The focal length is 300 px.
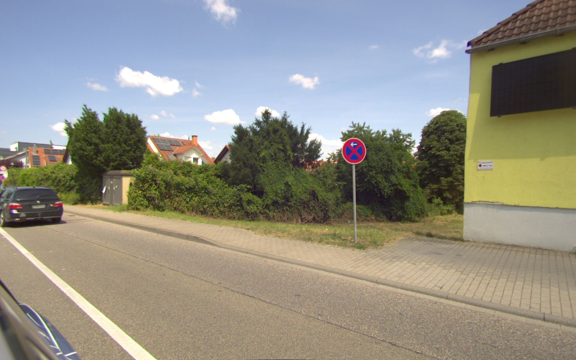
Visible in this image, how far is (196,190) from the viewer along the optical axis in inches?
681

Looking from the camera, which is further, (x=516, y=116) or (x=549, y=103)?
(x=516, y=116)

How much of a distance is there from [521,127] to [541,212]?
1774mm

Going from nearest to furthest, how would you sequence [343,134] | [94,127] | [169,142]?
[94,127]
[343,134]
[169,142]

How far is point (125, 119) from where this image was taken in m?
20.5

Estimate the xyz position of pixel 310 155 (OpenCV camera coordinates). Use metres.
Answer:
(2.13, -1.84, 24.13)

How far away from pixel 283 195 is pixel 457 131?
25.1 metres

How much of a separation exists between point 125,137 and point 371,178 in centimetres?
1856

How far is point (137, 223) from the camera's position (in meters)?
11.1

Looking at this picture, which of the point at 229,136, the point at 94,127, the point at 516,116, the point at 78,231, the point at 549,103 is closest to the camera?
the point at 549,103

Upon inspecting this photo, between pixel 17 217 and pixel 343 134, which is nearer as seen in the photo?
pixel 17 217

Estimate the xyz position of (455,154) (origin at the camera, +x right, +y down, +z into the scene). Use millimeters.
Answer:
(19424, -2641, 33753)

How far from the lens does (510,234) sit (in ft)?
21.3

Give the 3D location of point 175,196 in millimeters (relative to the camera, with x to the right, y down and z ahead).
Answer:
(-6144, 951, 16950)

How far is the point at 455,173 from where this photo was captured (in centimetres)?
3349

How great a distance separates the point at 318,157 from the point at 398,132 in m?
11.2

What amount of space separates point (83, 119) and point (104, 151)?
2.55 metres

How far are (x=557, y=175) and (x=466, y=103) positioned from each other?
2.30m

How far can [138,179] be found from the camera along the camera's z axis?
50.2 ft

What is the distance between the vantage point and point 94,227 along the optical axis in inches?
429

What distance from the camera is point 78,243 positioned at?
7.90m

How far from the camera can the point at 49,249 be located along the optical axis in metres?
7.03

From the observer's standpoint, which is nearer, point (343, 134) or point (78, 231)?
point (78, 231)
